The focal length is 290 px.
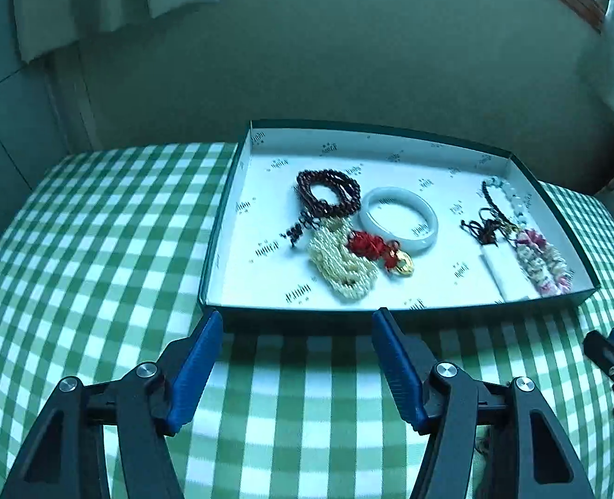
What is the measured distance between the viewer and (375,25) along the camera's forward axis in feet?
1.172

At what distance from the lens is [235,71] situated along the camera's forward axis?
43.3 cm

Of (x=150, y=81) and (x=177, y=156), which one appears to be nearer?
(x=177, y=156)

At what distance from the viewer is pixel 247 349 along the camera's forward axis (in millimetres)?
150

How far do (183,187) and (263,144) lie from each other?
9.3cm

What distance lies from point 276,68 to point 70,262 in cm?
44.2

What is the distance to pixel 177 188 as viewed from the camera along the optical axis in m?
0.235

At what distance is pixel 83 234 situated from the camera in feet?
0.635

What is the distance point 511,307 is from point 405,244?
88 millimetres

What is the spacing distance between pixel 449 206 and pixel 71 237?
13.65 inches

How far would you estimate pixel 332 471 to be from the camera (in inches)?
4.30

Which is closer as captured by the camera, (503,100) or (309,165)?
(309,165)

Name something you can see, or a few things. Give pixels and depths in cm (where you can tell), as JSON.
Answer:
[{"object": "gold charm", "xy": [379, 249], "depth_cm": 19.1}, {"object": "dark red bead bracelet", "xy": [328, 193]}, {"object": "white bangle", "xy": [400, 225]}, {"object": "pearl strand", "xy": [340, 268]}, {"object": "shallow green box", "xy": [389, 310]}]

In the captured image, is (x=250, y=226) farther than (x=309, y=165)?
No

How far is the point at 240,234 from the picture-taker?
0.203m

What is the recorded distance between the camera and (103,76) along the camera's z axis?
1.305ft

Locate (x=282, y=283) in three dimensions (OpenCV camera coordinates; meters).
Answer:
(-0.016, 0.021, 0.179)

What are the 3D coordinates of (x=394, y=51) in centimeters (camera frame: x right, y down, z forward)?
(15.5, -34.1, 39.1)
